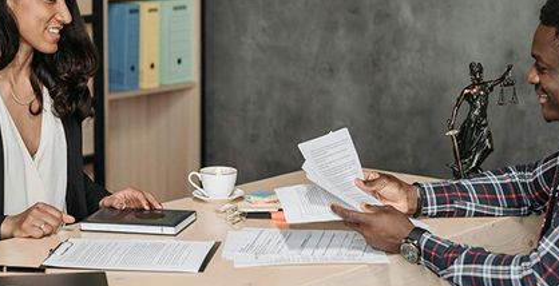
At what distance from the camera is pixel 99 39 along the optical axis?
4.32 m

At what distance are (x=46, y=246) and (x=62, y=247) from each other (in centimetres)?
6

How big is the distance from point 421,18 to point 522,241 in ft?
5.12

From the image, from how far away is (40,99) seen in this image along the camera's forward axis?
2.74 metres

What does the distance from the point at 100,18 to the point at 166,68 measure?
38 cm

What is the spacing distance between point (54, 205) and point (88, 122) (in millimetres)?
1726

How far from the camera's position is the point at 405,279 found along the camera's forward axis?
7.39 feet

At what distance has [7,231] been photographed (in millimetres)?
2403

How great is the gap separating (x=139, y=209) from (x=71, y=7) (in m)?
0.57

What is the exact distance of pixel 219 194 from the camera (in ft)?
8.96

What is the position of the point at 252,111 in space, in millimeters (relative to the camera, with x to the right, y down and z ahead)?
(-104, -119, 4655)

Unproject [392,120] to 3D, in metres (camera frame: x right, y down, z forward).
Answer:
(0.39, -0.08, 4.21)

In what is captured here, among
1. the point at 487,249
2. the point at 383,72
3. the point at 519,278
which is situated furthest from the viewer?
the point at 383,72

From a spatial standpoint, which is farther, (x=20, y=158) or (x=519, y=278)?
(x=20, y=158)

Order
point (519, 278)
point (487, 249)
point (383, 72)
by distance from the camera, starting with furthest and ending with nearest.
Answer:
point (383, 72), point (487, 249), point (519, 278)

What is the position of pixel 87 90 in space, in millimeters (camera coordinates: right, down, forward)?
(-437, -121, 2808)

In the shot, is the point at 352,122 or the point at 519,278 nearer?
the point at 519,278

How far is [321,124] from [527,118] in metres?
0.87

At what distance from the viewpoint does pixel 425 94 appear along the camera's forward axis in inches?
161

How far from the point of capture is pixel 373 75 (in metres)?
4.24

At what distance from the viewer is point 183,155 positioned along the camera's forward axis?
4.85 meters

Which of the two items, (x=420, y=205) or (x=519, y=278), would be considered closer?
(x=519, y=278)

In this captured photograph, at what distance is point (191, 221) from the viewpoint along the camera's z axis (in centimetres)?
250
